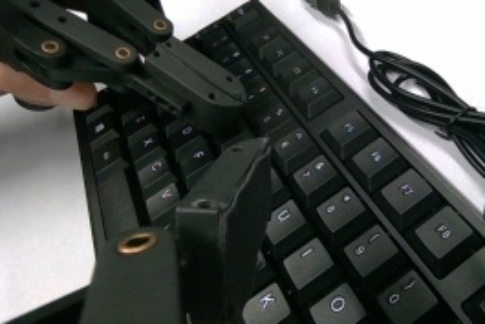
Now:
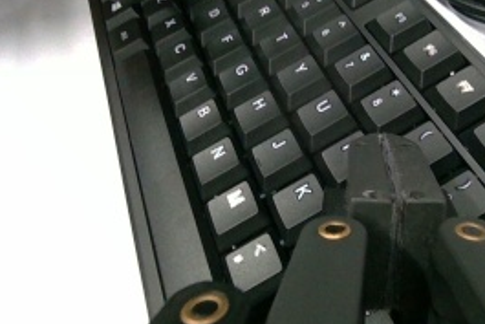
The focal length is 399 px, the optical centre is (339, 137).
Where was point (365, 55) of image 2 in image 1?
[319, 165]
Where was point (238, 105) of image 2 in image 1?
hidden
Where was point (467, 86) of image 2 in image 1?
[408, 189]
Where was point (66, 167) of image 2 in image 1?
[49, 287]
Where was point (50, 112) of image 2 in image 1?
[36, 232]
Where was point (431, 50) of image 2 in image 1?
[376, 156]
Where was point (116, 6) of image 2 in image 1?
[99, 127]
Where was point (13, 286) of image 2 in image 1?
out of view
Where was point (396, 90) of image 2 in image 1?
[347, 196]
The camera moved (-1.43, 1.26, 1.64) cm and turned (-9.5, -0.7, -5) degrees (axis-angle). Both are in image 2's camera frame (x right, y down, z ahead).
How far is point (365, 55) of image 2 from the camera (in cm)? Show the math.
Same point in image 1: (319, 165)
Lens distortion: small
Corrected for the turn = (319, 165) rotated by (9.5, 0.7, 5) degrees = (324, 97)
Shift in y = 97 − 55 = 42 px
Pixels from centre = 97 − 137 = -40 px
Depth = (focal length × move down − pixels from centre × move ahead) ÷ shift = (399 × 1.26 − (-40) × 1.64) ÷ 42 = (502.74 − (-65.6)) ÷ 42 = 568.34 ÷ 42 = 13.5 cm
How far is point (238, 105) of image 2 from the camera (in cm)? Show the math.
Same point in image 1: hidden, so can't triangulate
Depth by eye ≈ 14.1 cm
